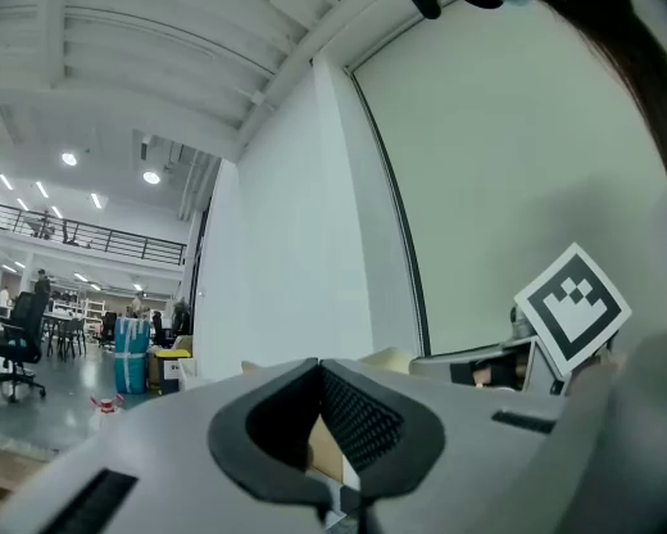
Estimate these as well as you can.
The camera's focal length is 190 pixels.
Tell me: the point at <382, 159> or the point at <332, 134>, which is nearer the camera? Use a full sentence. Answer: Between the point at <382, 159> and the point at <332, 134>, the one more in the foreground is the point at <332, 134>.
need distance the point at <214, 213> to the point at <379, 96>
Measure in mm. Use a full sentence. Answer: The distance separating the point at <214, 213> and the point at <379, 96> is roughly 2074mm.
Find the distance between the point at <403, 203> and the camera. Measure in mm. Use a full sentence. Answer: From where the picture was taken, the point at <403, 203> is about 621mm away.
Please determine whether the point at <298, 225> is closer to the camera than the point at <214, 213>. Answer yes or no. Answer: yes
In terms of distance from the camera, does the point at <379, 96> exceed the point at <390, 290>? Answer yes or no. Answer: yes
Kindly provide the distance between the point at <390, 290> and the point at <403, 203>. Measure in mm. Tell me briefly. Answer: Straight-line distance, the point at <390, 290> to the point at <403, 203>: 329mm.
